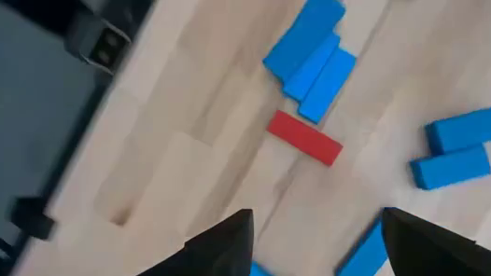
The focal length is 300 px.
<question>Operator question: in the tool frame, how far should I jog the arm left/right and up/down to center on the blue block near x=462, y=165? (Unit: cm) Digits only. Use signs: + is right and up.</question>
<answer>(15.2, -4.2)</answer>
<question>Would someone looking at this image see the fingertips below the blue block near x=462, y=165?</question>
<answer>yes</answer>
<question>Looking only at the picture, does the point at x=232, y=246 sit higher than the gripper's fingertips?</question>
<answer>no</answer>
